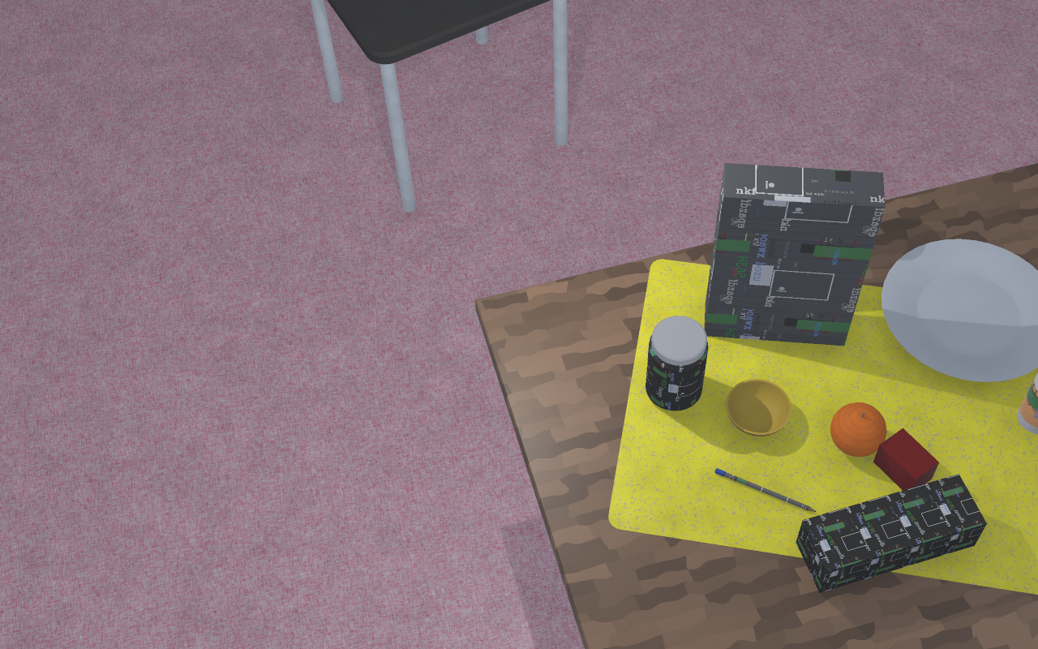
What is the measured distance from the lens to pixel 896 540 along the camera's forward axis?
1.605m

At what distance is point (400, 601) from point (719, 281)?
0.940 meters

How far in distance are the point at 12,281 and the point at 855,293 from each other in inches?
72.47

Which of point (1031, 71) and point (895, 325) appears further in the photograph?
point (1031, 71)

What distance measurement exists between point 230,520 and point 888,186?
1538 millimetres

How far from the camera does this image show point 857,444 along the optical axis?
66.93 inches

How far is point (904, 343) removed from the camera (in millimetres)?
1822

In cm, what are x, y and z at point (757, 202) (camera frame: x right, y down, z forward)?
(29.1, -14.9, 162.1)

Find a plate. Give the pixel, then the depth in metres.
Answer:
[965,309], 1.869 metres

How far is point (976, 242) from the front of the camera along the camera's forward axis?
6.291 feet

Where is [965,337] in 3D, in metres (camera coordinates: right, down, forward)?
(0.618, 0.017, 1.842)

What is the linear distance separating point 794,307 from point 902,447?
23.2cm

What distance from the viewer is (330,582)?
2380mm

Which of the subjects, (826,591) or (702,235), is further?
(702,235)

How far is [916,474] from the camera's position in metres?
1.675

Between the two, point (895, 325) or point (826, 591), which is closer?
point (826, 591)

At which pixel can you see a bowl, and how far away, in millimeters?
[758,407], 1787 millimeters

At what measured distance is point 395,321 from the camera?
2.707m

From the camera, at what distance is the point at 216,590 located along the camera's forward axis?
2.378m
